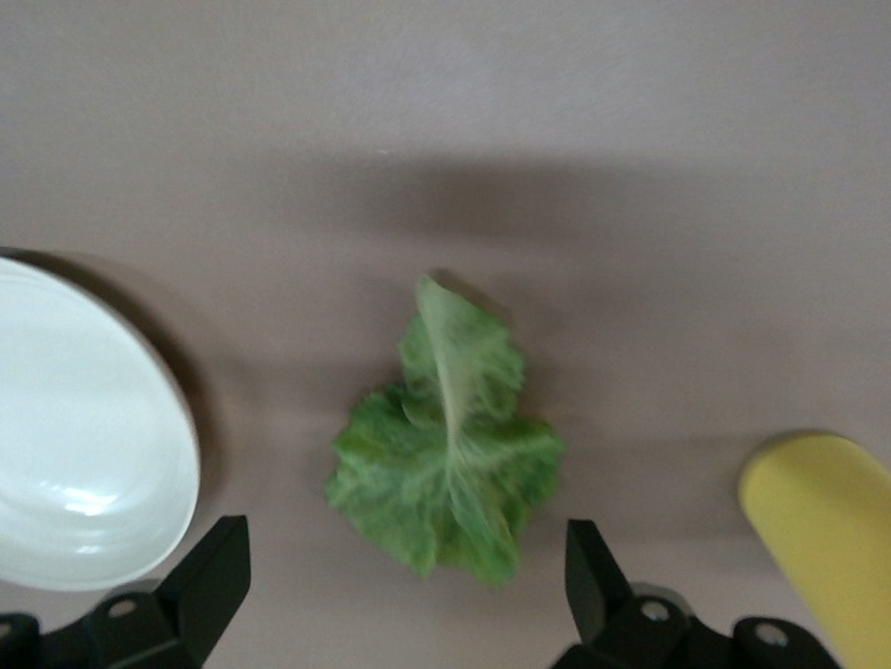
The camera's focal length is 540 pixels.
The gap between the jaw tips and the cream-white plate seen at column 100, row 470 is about 9 inches.
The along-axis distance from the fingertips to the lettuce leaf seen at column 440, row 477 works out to 4 inches.
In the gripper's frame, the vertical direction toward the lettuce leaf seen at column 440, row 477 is down.
